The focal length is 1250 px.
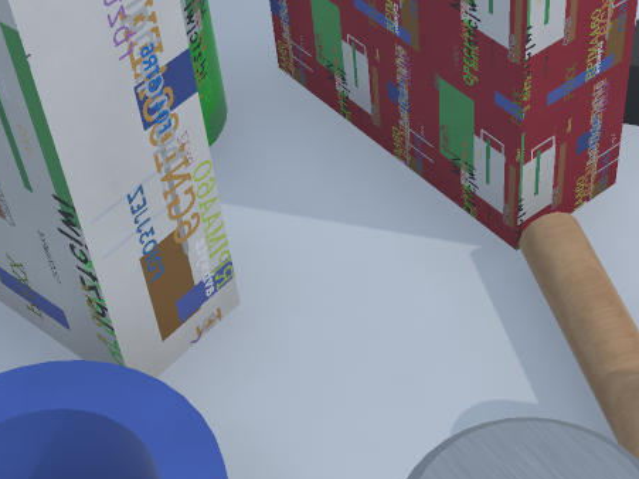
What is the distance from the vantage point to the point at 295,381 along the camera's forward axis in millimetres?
467

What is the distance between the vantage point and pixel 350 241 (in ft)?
1.688

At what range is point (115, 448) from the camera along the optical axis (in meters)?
0.418

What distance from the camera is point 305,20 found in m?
0.550

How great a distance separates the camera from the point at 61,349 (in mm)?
488
